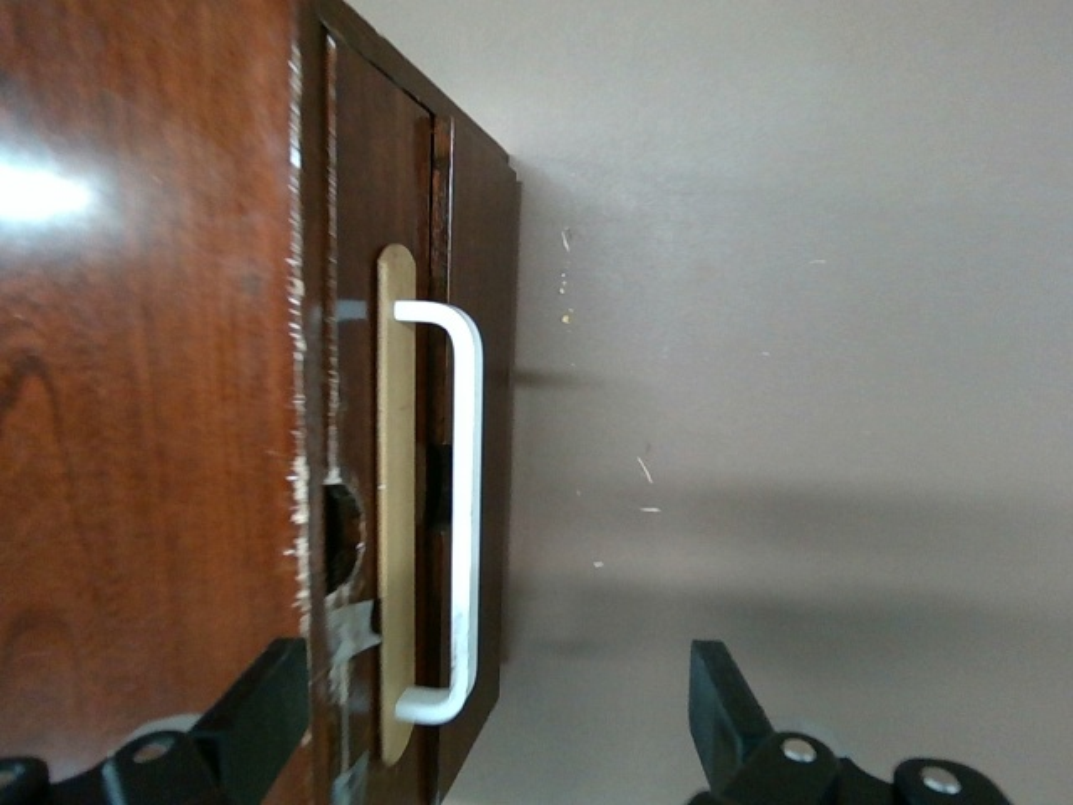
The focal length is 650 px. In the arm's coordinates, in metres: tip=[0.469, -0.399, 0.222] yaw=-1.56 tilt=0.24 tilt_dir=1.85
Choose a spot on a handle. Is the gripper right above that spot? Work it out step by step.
Handle: pixel (423, 705)
Spot straight below the gripper: (613, 456)
Offset right in the picture ≈ -0.053 m
Offset up in the picture ≈ -0.061 m
Picture right, in the arm's axes = (cos(yaw), sin(yaw)) = (cos(-1.56), sin(-1.56)) = (0.011, -1.000)
Picture up, in the arm's axes = (-sin(yaw), cos(yaw)) = (1.000, 0.011)
Move = offset right × picture right + offset up × picture up = -0.053 × (0.011, -1.000) + (-0.061) × (1.000, 0.011) = (-0.062, 0.052) m
Goal = tip + move = (0.469, -0.399) + (-0.062, 0.052) = (0.407, -0.347) m
Length of the move = √((-0.062)² + 0.052²) = 0.081 m
Lined up (within 0.02 m)? 0.081 ≥ 0.02, so no
